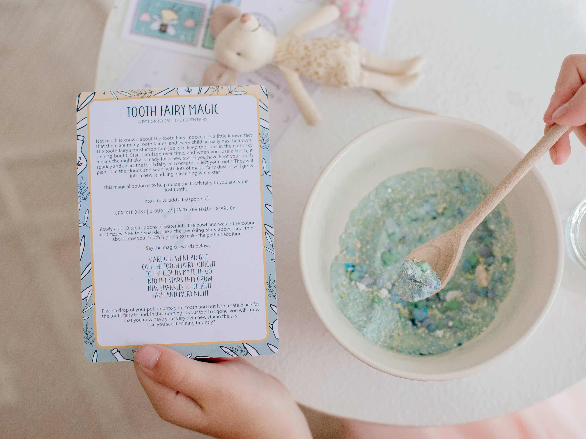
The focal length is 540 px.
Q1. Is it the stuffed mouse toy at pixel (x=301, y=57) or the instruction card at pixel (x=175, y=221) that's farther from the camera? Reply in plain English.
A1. The stuffed mouse toy is further away.

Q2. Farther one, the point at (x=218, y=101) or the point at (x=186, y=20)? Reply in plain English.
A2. The point at (x=186, y=20) is the more distant one.

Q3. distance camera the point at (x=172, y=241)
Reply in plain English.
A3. I'd say 40.1 centimeters.

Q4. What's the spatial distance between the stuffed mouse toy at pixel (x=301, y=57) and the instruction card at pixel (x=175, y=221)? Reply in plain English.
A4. Close to 19.5 centimeters.

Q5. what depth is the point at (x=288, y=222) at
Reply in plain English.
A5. Around 49.5 centimeters.

